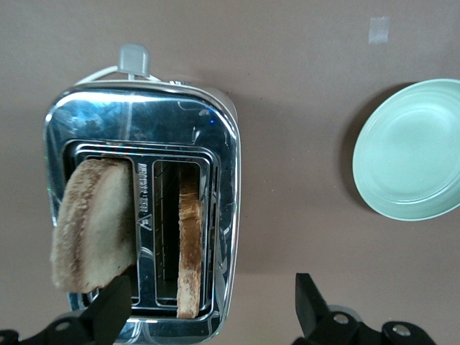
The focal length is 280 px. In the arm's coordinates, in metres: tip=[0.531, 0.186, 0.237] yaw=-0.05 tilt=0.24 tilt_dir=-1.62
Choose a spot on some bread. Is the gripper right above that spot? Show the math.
Bread: at (93, 249)
Spot straight below the gripper: (219, 224)
Error right in the picture ≈ -0.086 m
Error up in the picture ≈ 0.002 m
Picture right, in the arm's axes = (cos(yaw), sin(yaw)) = (cos(-0.05), sin(-0.05)) = (0.999, -0.050)
Picture up, in the arm's axes = (-sin(yaw), cos(yaw)) = (0.050, 0.999)
Move = error right · picture right + error up · picture up = -0.086 · (0.999, -0.050) + 0.002 · (0.050, 0.999) = (-0.086, 0.006) m
Goal = tip + move = (0.531, 0.186) + (-0.086, 0.006) = (0.445, 0.192) m
Distance to move = √((-0.086)² + 0.006²) = 0.086 m
Lined up (within 0.02 m)? 0.086 ≥ 0.02, so no
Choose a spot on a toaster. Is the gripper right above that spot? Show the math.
Toaster: at (162, 126)
Spot straight below the gripper: (219, 224)
Error right in the picture ≈ -0.039 m
Error up in the picture ≈ 0.081 m
Picture right, in the arm's axes = (cos(yaw), sin(yaw)) = (cos(-0.05), sin(-0.05)) = (0.999, -0.050)
Picture up, in the arm's axes = (-sin(yaw), cos(yaw)) = (0.050, 0.999)
Move = error right · picture right + error up · picture up = -0.039 · (0.999, -0.050) + 0.081 · (0.050, 0.999) = (-0.035, 0.083) m
Goal = tip + move = (0.531, 0.186) + (-0.035, 0.083) = (0.496, 0.269) m
Distance to move = √((-0.035)² + 0.083²) = 0.090 m
Lined up (within 0.02 m)? 0.090 ≥ 0.02, so no
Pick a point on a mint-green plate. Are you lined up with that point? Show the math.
Mint-green plate: at (406, 156)
Spot straight below the gripper: (219, 224)
Error right in the picture ≈ 0.260 m
Error up in the picture ≈ 0.006 m
Picture right, in the arm's axes = (cos(yaw), sin(yaw)) = (cos(-0.05), sin(-0.05)) = (0.999, -0.050)
Picture up, in the arm's axes = (-sin(yaw), cos(yaw)) = (0.050, 0.999)
Move = error right · picture right + error up · picture up = 0.260 · (0.999, -0.050) + 0.006 · (0.050, 0.999) = (0.260, -0.007) m
Goal = tip + move = (0.531, 0.186) + (0.260, -0.007) = (0.791, 0.179) m
Distance to move = √(0.260² + (-0.007)²) = 0.260 m
Lined up (within 0.02 m)? 0.260 ≥ 0.02, so no
